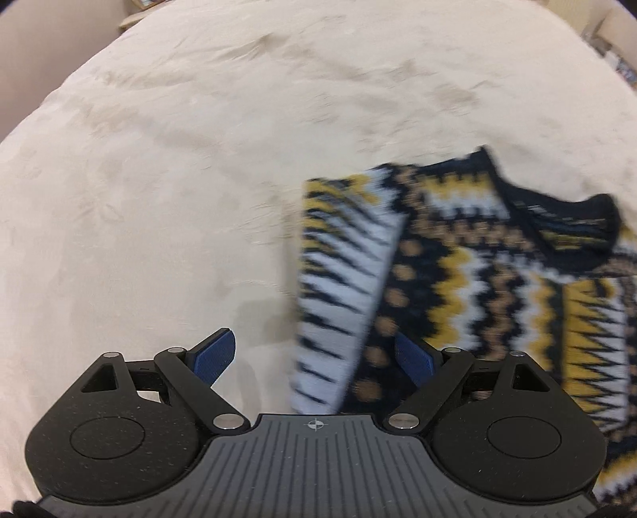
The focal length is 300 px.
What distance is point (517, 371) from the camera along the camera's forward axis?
7.8cm

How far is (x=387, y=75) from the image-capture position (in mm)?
280

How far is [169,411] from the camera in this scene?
0.200 feet

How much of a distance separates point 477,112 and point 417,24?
0.965 feet

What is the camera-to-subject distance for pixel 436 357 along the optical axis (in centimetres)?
10.2

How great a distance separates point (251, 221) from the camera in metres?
0.20

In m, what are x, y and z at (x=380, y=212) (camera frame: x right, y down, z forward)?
(0.045, -0.038, 0.197)

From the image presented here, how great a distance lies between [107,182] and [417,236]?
0.27 metres

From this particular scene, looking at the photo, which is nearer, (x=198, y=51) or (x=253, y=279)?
(x=253, y=279)

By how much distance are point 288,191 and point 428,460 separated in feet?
0.63

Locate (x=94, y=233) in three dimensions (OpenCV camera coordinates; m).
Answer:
(-0.182, -0.029, 0.198)

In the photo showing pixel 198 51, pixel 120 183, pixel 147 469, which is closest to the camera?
pixel 147 469

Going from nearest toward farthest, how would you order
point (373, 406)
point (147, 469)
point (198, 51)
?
1. point (147, 469)
2. point (373, 406)
3. point (198, 51)

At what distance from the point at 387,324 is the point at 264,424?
4.53 inches

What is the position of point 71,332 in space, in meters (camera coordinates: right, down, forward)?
(-0.182, 0.048, 0.165)

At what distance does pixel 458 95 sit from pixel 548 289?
0.23 m

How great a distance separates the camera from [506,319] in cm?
16.1

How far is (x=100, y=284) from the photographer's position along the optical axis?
0.18 m

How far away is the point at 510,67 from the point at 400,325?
487mm

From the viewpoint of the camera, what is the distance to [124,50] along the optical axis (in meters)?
0.37

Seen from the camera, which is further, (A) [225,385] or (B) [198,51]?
(B) [198,51]

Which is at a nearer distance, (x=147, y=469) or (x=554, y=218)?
(x=147, y=469)

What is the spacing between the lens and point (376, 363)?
0.15 metres
